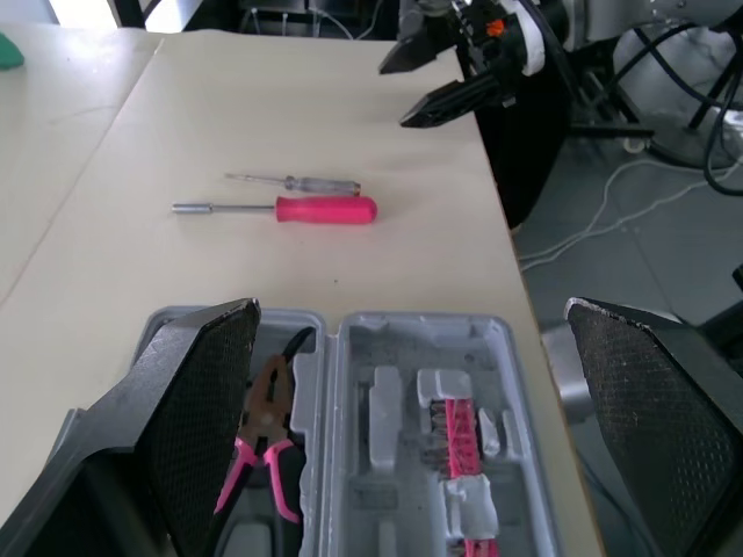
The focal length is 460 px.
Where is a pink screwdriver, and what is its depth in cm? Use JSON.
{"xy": [337, 209], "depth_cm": 38.2}
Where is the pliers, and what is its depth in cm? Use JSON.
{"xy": [261, 441], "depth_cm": 25.9}
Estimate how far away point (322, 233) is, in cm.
38.7
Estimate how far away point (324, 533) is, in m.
0.24
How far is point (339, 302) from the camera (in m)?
0.34
